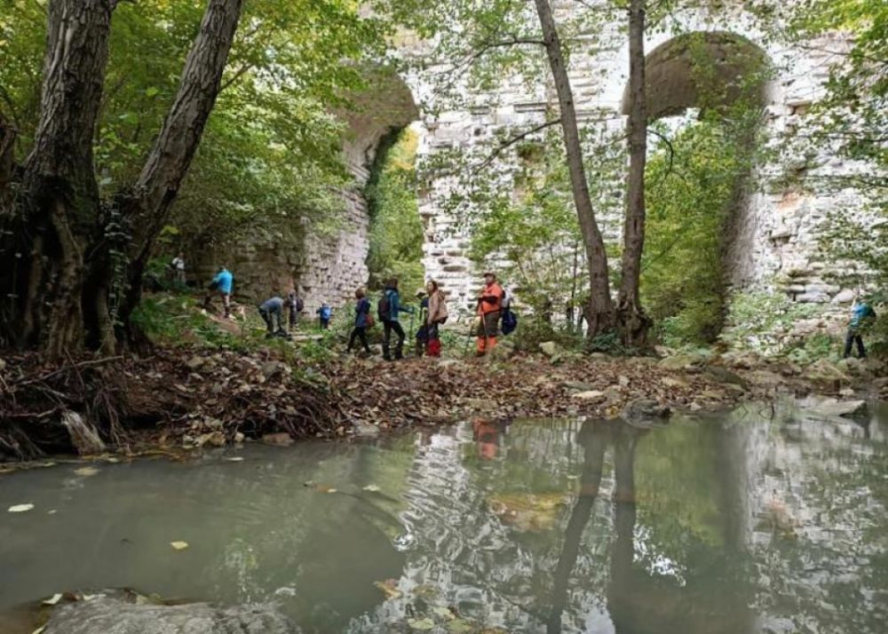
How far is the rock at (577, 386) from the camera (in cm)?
616.0
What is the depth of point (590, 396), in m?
5.703
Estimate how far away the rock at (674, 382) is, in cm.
658.4
